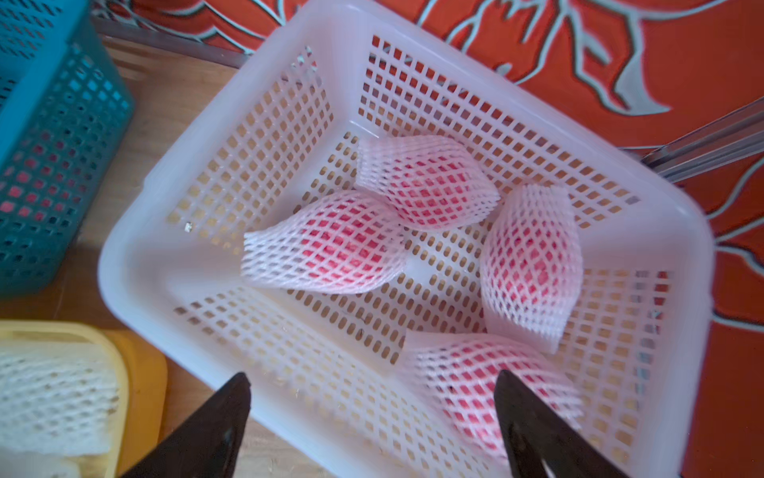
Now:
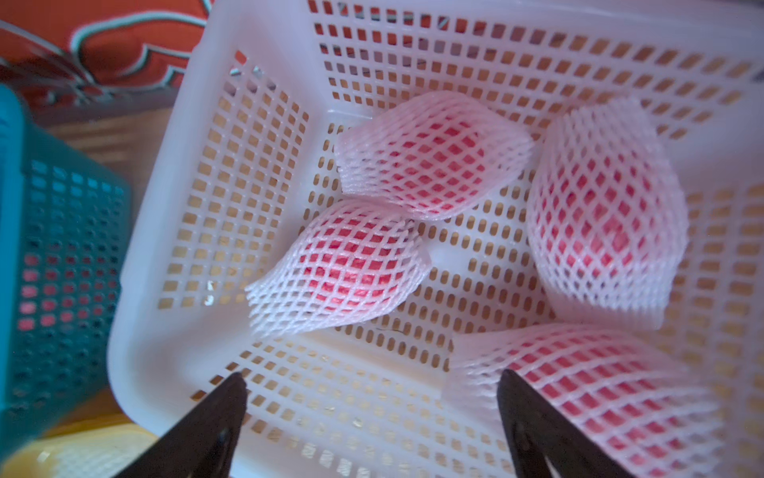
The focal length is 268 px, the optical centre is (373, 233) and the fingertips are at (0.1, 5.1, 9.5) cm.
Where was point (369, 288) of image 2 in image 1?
[353, 269]
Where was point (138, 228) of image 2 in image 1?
[177, 143]
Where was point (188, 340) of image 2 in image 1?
[178, 261]
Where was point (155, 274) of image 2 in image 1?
[178, 187]
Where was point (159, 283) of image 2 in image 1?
[177, 197]
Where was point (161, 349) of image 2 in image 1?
[154, 259]
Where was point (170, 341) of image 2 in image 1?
[163, 255]
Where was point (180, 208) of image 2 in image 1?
[220, 143]
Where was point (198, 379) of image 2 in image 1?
[182, 298]
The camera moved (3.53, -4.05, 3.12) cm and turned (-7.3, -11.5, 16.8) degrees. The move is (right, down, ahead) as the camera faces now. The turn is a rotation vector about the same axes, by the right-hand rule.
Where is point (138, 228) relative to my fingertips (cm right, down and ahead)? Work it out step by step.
In image 1: (177, 143)
Lens distortion: small
With the camera's turn undone = (177, 143) rotated by (7.3, 11.5, -16.8) degrees = (224, 166)
Disparity in x = 224 − 138 = 86 px
Pixels from centre = 224 − 373 = -149 px
Depth = (focal length × move right − pixels from centre × move ahead) ÷ disparity = (268 × 3.53 − (-149) × 3.12) ÷ 86 = (946.04 − (-464.88)) ÷ 86 = 1410.92 ÷ 86 = 16.4 cm
Right of the camera = (x − centre x) × depth ÷ focal length = (138 − 373) × 16.4 ÷ 268 = -14.4 cm
Down from the camera = (y − centre y) × depth ÷ focal length = (228 − 233) × 16.4 ÷ 268 = -0.3 cm
From the fingertips = (right, down, depth) − fingertips = (-14.4, -0.3, 16.4) − (0.1, 5.1, 9.5) = (-14.5, -5.4, 6.9) cm
If I closed now, would that point be between the fingertips? no
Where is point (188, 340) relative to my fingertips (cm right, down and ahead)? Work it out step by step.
In image 1: (178, 261)
Lens distortion: small
With the camera's turn undone = (178, 261) rotated by (7.3, 11.5, -16.8) degrees = (262, 267)
Disparity in x = 262 − 188 = 74 px
Pixels from centre = 262 − 373 = -111 px
Depth = (focal length × move right − pixels from centre × move ahead) ÷ disparity = (268 × 3.53 − (-111) × 3.12) ÷ 74 = (946.04 − (-346.32)) ÷ 74 = 1292.36 ÷ 74 = 17.5 cm
Right of the camera ≈ -12.1 cm
Down from the camera ≈ 6.5 cm
From the fingertips = (right, down, depth) − fingertips = (-12.1, 6.5, 17.5) − (0.1, 5.1, 9.5) = (-12.2, 1.4, 8.0) cm
If I closed now, would that point be between the fingertips? no
